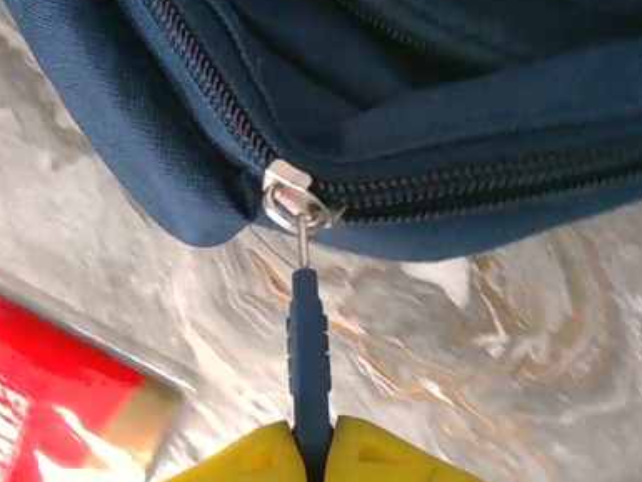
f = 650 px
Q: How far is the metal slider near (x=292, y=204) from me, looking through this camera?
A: roughly 12 centimeters
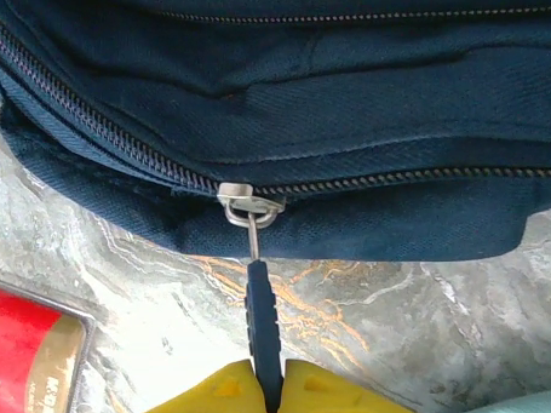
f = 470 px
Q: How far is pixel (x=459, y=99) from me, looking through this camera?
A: roughly 13 centimeters
